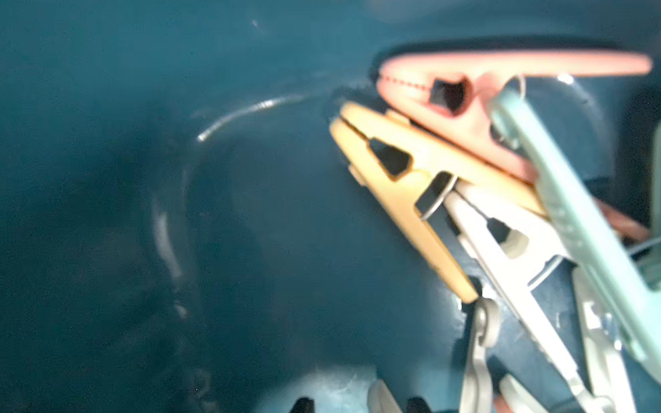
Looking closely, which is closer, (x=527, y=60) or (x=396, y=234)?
(x=527, y=60)

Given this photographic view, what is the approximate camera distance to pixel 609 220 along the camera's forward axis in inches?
3.01

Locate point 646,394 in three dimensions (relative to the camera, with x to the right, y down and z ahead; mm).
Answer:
(94, 52, 87)

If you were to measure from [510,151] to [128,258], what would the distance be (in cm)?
10.3

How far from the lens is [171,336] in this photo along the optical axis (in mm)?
107

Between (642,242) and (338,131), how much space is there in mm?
76

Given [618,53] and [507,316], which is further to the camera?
[507,316]

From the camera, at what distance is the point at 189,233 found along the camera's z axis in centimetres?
10.8

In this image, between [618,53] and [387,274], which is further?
[387,274]

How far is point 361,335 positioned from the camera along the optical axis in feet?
0.342

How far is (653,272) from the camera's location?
0.069 metres

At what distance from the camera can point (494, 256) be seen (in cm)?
8.3

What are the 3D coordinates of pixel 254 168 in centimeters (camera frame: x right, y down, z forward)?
(-2.2, -1.0, 10.2)

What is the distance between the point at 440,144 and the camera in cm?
8.0

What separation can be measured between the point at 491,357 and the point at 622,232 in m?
0.050

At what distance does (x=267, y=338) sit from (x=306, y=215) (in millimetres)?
40

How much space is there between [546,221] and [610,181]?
26 millimetres

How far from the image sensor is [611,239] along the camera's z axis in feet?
0.214

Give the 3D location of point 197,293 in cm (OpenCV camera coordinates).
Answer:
(-4.2, 2.7, 11.1)

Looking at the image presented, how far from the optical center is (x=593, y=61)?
69mm

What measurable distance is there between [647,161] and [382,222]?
0.069m
